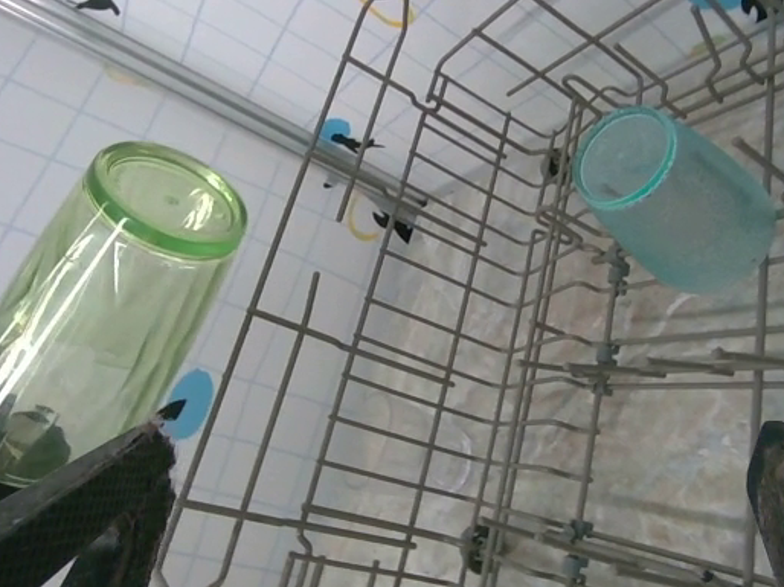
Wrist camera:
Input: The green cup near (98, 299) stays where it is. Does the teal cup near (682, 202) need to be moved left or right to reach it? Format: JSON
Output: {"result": "left"}
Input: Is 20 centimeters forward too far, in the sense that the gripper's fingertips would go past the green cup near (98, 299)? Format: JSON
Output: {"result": true}
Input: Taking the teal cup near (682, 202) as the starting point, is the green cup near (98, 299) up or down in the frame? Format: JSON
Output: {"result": "down"}
